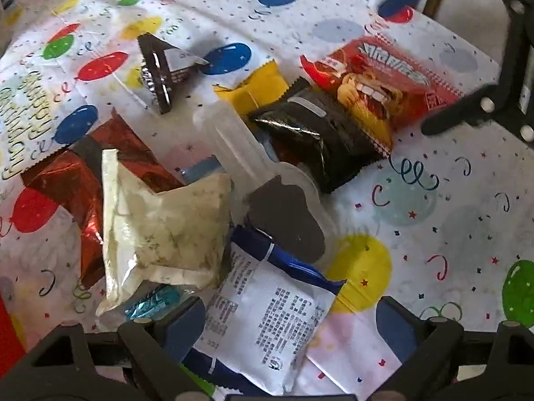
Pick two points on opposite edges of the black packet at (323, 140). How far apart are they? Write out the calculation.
True span ≈ 6.9 cm
Opposite edges: (280, 98), (357, 174)
Span in pixels = √((357 − 280)² + (174 − 98)²) = 108 px
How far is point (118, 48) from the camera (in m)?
0.269
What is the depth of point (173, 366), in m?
0.072
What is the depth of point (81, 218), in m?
0.169
